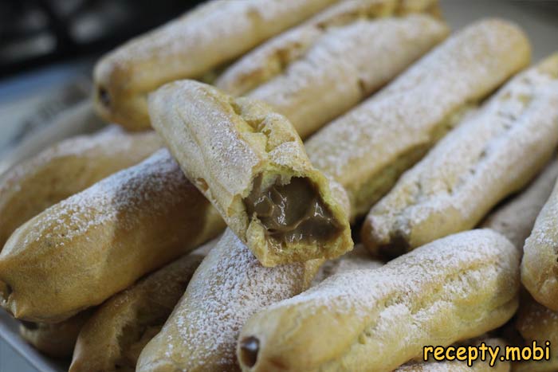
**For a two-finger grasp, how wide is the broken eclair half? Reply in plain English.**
That'd be about 4 centimetres.

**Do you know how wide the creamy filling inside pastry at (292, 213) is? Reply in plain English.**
About 3 centimetres.

